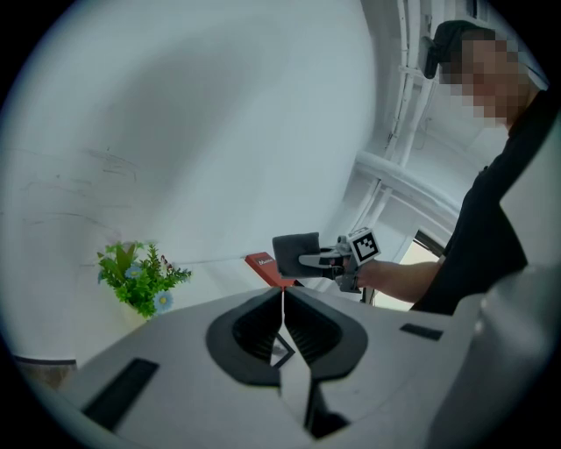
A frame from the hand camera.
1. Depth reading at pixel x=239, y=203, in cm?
50 centimeters
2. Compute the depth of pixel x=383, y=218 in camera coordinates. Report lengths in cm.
150 centimeters
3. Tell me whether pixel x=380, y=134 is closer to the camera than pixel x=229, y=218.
no
